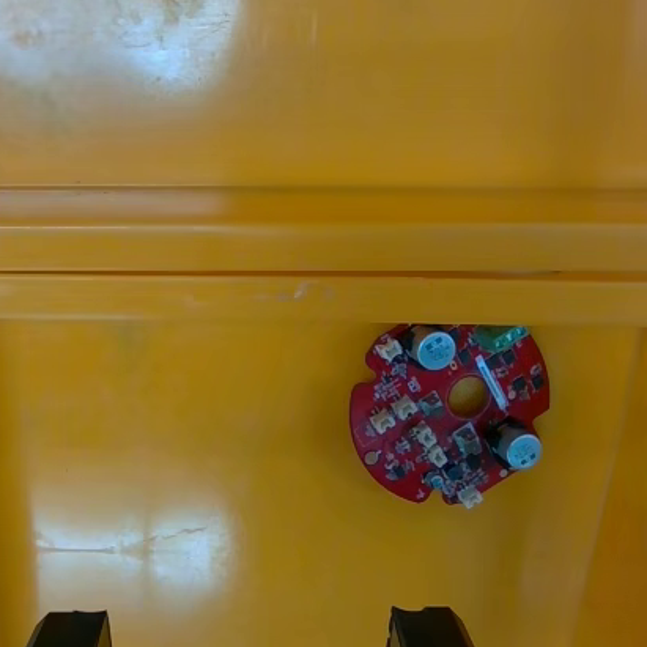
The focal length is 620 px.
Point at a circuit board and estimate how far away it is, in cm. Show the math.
Location: (449, 413)
Edges: (349, 414), (537, 418)
Size in pixels = √((537 - 349)² + (418 - 414)²) = 188 px
True size ≈ 8.6 cm
Depth = focal length · true size / size in pixels = 620 · 8.6 / 188 = 28.4 cm
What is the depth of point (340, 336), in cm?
26.6
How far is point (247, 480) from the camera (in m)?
0.288
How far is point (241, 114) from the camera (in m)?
0.237
